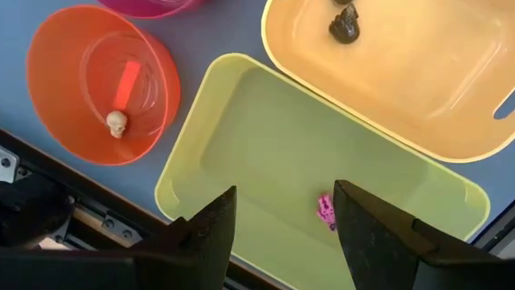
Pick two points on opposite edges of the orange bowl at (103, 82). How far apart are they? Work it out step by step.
Real span: about 11.3 cm
Edges: (60, 142), (136, 28)
Apparent span = sqrt((136 - 60)^2 + (142 - 28)^2) = 137 px
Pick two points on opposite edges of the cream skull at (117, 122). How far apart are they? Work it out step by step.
Real span: about 2.5 cm
Edges: (117, 111), (117, 138)
Apparent span = 138 - 111 = 27 px
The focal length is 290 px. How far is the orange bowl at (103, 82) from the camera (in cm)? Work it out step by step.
Depth = focal length * real span / apparent span = 290 * 11.3 / 137 = 23.9 cm
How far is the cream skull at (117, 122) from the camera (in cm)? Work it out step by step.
Depth = focal length * real span / apparent span = 290 * 2.5 / 27 = 26.9 cm
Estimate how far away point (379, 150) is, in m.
0.233
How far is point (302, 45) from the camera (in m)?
0.217
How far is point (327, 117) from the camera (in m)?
0.234
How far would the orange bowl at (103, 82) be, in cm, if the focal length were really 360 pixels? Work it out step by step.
Depth = focal length * real span / apparent span = 360 * 11.3 / 137 = 29.7 cm
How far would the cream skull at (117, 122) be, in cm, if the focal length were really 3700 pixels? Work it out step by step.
Depth = focal length * real span / apparent span = 3700 * 2.5 / 27 = 342.6 cm
